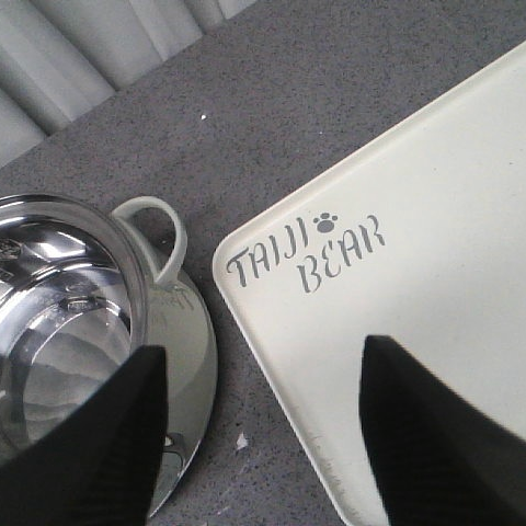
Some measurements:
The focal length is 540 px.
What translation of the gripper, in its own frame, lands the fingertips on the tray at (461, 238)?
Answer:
0.163 metres right, then 0.086 metres down, then 0.294 metres forward
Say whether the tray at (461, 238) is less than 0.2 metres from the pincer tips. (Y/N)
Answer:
N
